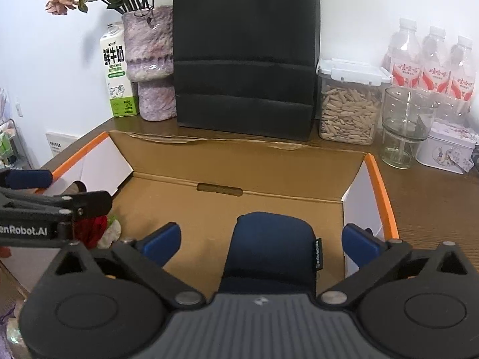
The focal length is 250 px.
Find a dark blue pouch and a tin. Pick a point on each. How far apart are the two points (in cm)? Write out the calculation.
Dark blue pouch: pixel (272, 251), depth ~ 17.8 cm
Tin: pixel (447, 149), depth ~ 31.7 cm
Offset in the image plane ~ 30.4 cm
Depth offset = 31.7 - 17.8 = 13.9 cm
Total distance = sqrt(offset in the image plane**2 + depth offset**2) = sqrt(30.4**2 + 13.9**2) = 33.4 cm
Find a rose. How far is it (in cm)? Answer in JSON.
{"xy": [95, 227], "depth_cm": 19.0}
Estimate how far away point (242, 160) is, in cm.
27.0
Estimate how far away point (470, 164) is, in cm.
30.7
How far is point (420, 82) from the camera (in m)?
0.35
